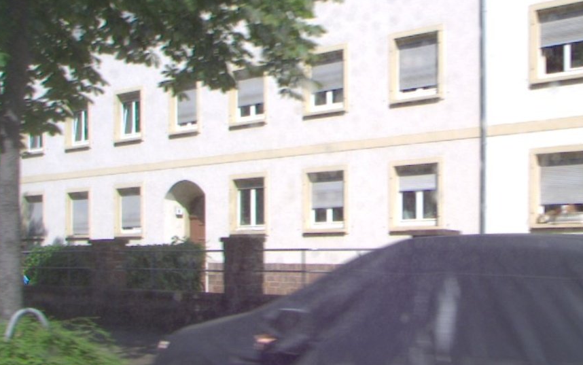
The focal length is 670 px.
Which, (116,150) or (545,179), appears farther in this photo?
(116,150)

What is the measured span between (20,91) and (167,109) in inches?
536

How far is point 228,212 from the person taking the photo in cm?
1991

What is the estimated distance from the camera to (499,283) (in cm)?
335

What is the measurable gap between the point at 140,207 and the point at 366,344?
1980cm

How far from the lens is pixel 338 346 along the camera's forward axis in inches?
152

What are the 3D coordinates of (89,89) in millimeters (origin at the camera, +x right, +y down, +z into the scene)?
(-3073, -1345, 11081)

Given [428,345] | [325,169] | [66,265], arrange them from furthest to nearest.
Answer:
[325,169], [66,265], [428,345]

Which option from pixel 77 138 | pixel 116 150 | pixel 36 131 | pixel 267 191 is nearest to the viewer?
pixel 36 131

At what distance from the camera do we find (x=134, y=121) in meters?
23.2

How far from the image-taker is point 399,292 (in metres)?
3.71

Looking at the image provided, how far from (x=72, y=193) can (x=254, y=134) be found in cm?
892

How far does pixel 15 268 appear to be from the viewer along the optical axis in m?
8.13

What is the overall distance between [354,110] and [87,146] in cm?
1121

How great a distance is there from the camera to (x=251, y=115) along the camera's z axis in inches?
784

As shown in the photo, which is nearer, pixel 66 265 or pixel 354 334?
pixel 354 334

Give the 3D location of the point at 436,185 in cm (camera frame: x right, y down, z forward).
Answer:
(348, 7, 1572)

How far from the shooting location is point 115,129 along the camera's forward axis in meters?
23.5

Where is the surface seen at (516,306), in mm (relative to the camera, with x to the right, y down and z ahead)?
(1142, 604, 3240)

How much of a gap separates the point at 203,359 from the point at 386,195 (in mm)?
12409

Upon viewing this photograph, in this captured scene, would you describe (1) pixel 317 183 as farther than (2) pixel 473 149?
Yes

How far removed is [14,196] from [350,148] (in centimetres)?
1024

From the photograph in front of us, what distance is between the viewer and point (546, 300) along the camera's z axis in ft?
10.4
